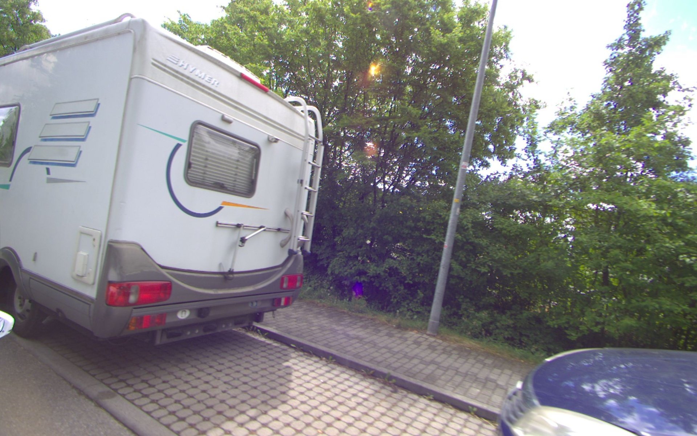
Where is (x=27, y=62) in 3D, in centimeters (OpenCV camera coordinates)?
(-317, -156, 351)

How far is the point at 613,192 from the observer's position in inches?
237

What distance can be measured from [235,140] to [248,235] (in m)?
0.90

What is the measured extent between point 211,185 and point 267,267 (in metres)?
1.07

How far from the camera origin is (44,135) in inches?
126

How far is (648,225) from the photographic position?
17.2 feet

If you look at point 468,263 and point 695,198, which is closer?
point 695,198

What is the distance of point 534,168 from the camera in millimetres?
6577

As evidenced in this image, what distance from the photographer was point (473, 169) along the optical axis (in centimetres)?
971

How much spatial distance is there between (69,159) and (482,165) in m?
10.3

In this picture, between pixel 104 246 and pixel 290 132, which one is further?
pixel 290 132

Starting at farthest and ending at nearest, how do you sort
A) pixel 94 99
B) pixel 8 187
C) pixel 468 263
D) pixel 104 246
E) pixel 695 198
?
pixel 468 263
pixel 695 198
pixel 8 187
pixel 94 99
pixel 104 246

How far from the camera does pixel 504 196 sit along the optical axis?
7.19 metres

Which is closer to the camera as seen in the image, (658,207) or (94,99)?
(94,99)

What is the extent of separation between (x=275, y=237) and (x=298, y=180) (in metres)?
0.70

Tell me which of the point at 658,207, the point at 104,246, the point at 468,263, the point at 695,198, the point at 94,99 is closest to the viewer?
the point at 104,246

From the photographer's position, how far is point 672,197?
19.0 feet

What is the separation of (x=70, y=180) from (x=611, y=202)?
21.8ft

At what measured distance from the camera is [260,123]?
3585 mm

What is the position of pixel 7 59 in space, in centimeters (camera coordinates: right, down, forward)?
(-360, -170, 375)

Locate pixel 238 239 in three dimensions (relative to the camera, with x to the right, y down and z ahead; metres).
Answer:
(-1.08, 0.11, 3.46)

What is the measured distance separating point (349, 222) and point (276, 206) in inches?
152

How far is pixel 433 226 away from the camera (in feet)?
22.8
